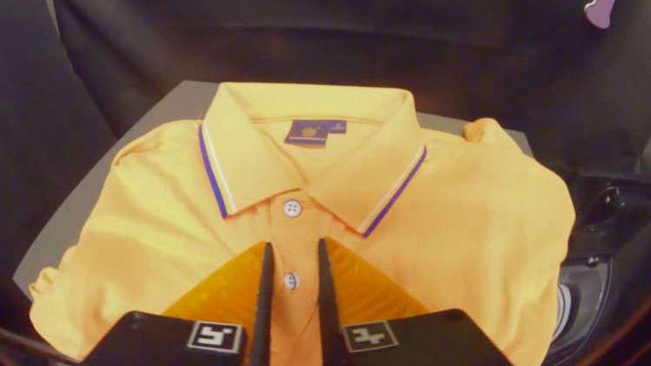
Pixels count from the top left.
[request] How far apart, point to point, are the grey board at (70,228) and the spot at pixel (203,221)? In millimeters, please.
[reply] I'd say 110 mm.
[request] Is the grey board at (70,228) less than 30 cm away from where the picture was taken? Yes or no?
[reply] yes
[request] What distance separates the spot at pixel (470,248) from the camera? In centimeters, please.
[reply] Somewhere near 14.0 cm.
